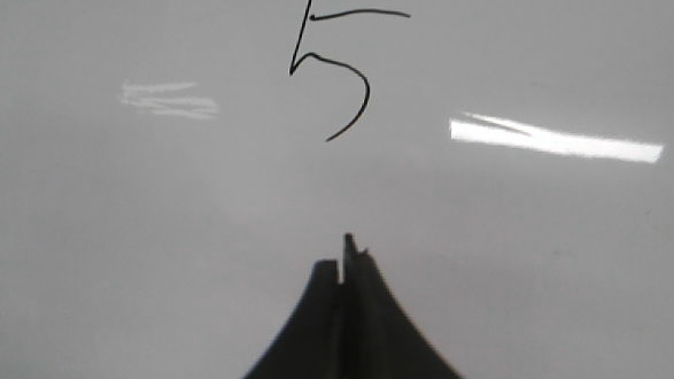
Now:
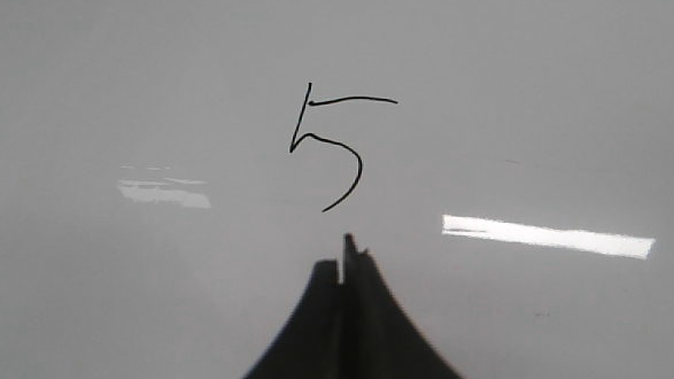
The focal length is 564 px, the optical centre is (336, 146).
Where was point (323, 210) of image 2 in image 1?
[327, 139]
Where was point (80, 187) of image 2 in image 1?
[67, 112]
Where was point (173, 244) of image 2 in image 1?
[169, 173]
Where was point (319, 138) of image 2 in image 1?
[322, 58]
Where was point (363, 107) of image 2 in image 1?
[371, 22]
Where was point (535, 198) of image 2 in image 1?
[562, 124]
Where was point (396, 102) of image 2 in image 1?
[408, 16]
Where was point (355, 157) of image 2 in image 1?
[362, 81]
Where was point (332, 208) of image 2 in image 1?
[337, 136]
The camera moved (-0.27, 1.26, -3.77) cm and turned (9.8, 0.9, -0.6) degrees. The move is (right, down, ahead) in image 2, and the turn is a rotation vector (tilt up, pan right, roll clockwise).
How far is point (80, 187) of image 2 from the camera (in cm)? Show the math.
In image 1: (67, 112)
Lens distortion: small
Without the rotation = (67, 112) rotated by (-9.8, -0.9, 0.6) degrees = (55, 206)
Parallax in x = 55 - 80 = -25 px
Pixels from centre = 55 - 336 = -281 px
Depth = (focal length * move right - pixels from centre * move ahead) / parallax = (564 * (-0.27) - (-281) * (-3.77)) / (-25) = (-152.28 - 1059.37) / (-25) = -1211.65 / (-25) = 48.5 cm
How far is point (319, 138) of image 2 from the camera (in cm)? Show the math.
In image 1: (322, 58)
Lens distortion: small
Without the rotation = (322, 58) rotated by (-9.8, -0.9, 0.6) degrees = (314, 155)
Parallax in y = 155 - 138 = 17 px
Pixels from centre = 155 - 146 = 9 px
Depth = (focal length * move down - pixels from centre * move ahead) / parallax = (564 * 1.26 - 9 * (-3.77)) / 17 = (710.64 - (-33.93)) / 17 = 744.57 / 17 = 43.8 cm
